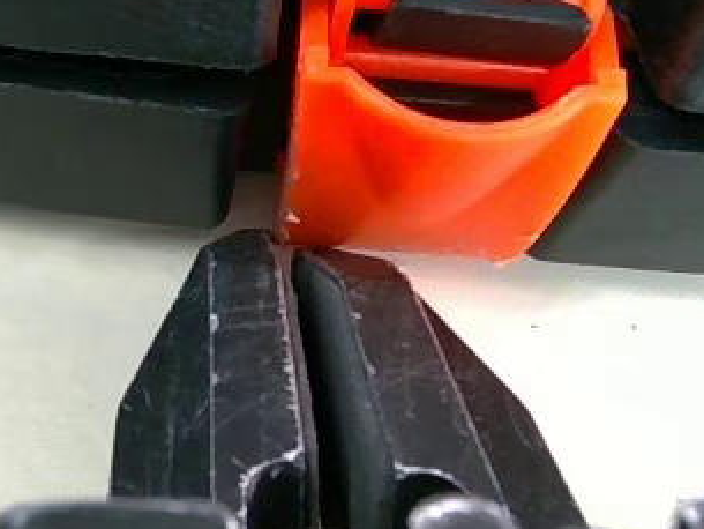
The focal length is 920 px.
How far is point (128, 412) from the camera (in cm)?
7.1
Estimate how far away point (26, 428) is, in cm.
9.8
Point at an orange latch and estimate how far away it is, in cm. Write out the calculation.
Pixel: (382, 174)
Edge pixels: (296, 94), (614, 118)
Span in pixels = sqrt((614 - 296)^2 + (118 - 94)^2) = 319 px
True span: about 2.5 cm
Depth = focal length * true span / span in pixels = 920 * 2.5 / 319 = 7.2 cm
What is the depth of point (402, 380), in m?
0.070
